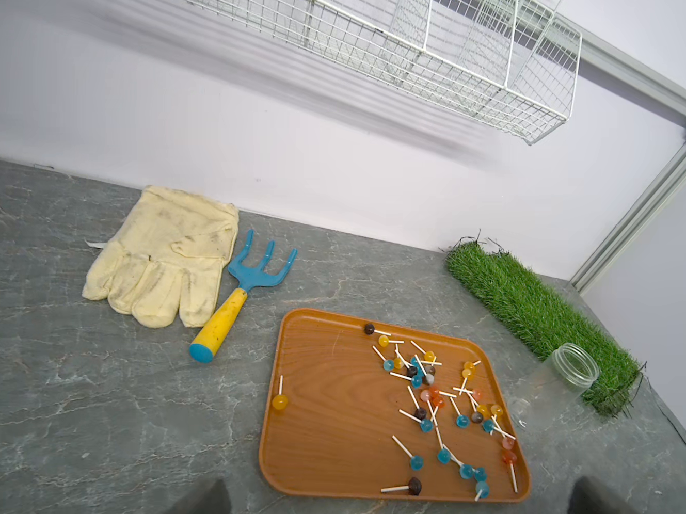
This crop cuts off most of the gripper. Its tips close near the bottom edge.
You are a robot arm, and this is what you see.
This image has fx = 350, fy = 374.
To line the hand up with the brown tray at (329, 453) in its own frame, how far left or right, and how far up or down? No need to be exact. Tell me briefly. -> It's 6 centimetres to the left and 20 centimetres down.
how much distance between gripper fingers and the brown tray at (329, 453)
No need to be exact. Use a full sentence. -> The gap from the gripper tips to the brown tray is around 28 centimetres.
